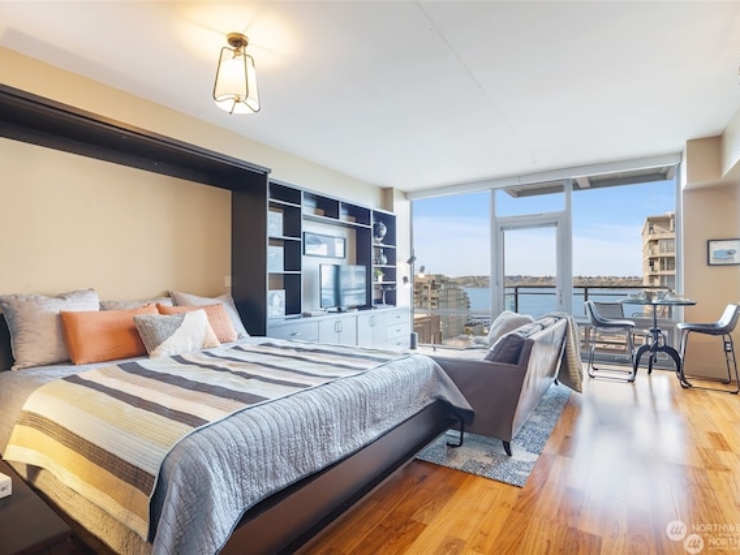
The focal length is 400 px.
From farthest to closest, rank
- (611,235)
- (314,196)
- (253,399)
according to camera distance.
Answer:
(611,235)
(314,196)
(253,399)

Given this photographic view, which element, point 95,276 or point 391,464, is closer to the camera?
point 391,464

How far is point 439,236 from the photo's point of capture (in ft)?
22.5

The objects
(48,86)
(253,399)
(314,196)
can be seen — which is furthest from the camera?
(314,196)

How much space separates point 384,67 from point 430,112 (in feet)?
3.02

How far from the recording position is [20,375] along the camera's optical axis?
2.06 meters

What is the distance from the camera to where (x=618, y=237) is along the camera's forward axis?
18.3ft

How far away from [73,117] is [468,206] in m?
5.43

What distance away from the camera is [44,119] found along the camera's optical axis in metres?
2.48

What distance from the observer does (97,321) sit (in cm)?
248

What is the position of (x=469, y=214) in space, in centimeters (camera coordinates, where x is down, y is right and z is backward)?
(-103, 162, -658)

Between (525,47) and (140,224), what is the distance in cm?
322

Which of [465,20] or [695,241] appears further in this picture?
[695,241]

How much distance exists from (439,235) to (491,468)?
15.7ft

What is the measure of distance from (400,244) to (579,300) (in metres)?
2.77

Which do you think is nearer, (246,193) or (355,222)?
(246,193)

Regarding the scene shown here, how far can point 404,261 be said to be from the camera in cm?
682

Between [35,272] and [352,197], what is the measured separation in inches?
157

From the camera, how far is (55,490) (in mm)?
1533

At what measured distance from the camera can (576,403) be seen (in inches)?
149

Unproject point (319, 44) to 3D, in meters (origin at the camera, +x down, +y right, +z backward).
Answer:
(-1.50, -0.33, -2.55)

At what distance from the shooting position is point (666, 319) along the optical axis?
17.4 ft

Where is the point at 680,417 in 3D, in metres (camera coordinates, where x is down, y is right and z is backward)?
(1.15, 2.54, -3.38)
